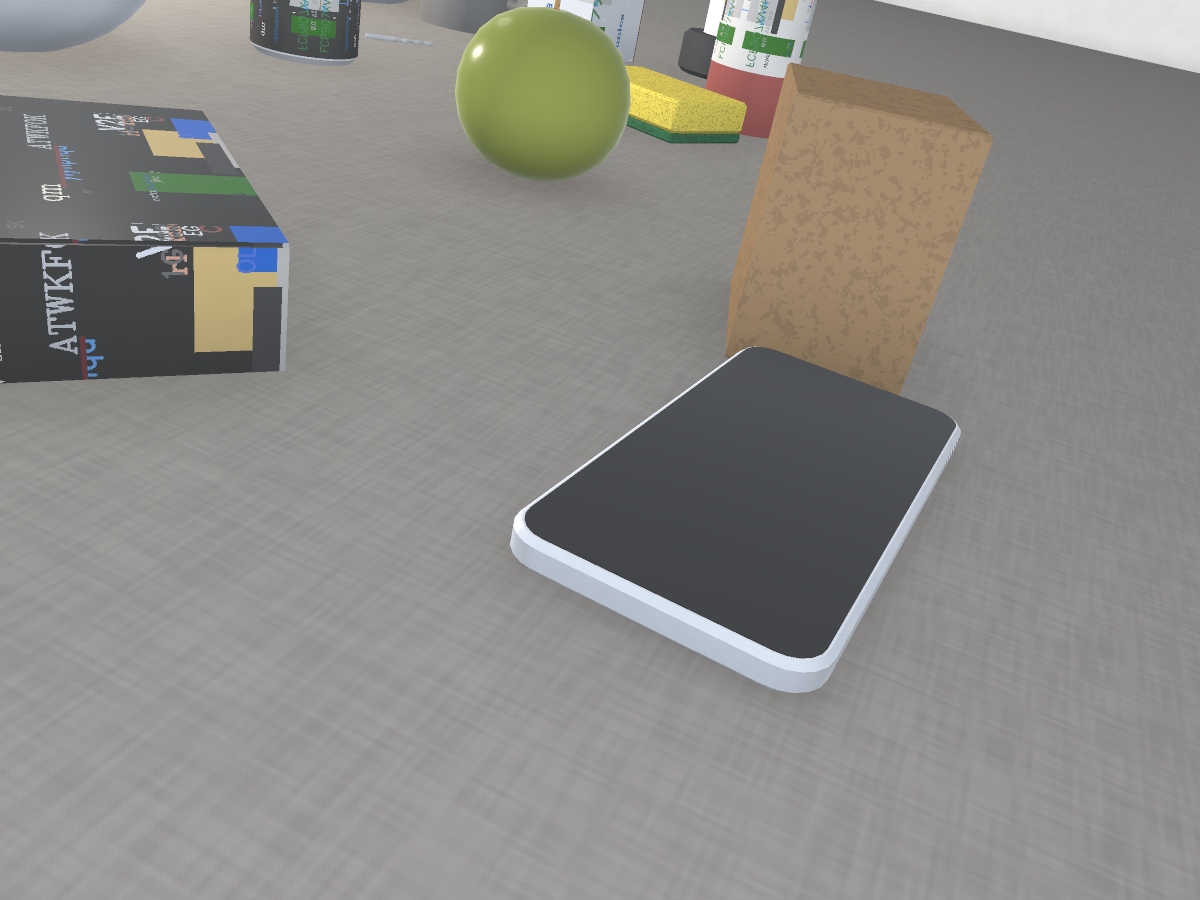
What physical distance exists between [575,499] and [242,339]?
99mm

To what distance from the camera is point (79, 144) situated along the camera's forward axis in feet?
0.918

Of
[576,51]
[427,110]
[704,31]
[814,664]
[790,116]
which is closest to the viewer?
[814,664]

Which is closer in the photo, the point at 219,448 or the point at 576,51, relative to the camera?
the point at 219,448

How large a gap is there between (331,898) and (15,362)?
0.158 m

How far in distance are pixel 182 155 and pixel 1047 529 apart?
0.860 feet

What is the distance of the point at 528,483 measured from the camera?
23.2 centimetres

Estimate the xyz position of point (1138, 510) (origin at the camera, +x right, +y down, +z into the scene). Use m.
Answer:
(0.152, 0.017, 0.280)

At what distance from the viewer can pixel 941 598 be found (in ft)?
0.729

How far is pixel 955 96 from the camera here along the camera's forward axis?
3.778ft

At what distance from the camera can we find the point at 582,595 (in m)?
0.198

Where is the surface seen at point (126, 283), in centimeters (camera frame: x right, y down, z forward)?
(-10.9, -3.8, 22.9)

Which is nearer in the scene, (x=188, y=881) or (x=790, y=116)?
(x=188, y=881)

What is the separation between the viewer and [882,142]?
0.937ft

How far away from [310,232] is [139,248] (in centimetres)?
13.0

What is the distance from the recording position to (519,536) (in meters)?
0.201

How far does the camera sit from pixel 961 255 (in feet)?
1.638
